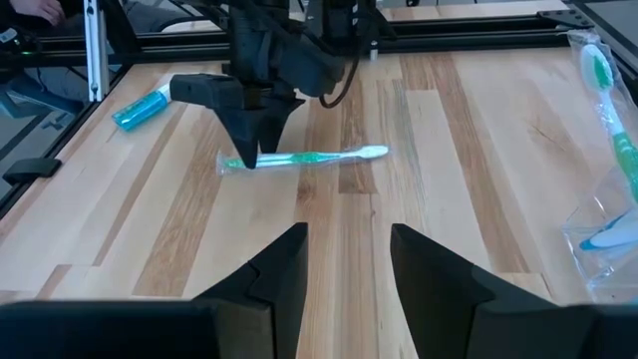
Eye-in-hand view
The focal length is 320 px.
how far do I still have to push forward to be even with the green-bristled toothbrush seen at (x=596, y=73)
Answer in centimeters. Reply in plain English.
To be level with the green-bristled toothbrush seen at (x=596, y=73), the gripper must still advance 12 centimeters.
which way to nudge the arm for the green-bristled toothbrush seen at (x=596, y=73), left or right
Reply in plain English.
To center on the green-bristled toothbrush seen at (x=596, y=73), the arm must translate right.
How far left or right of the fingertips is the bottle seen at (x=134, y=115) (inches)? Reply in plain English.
The sideways correction needed to align the end effector with the bottle seen at (x=134, y=115) is 10 inches left.
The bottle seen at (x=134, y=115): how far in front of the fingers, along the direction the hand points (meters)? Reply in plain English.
Measured along the approach axis, the fingertips are short of the bottle seen at (x=134, y=115) by 0.34 meters.
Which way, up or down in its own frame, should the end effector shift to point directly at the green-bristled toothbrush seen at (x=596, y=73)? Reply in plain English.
To aim directly at the green-bristled toothbrush seen at (x=596, y=73), the end effector must shift, in its own frame, up.
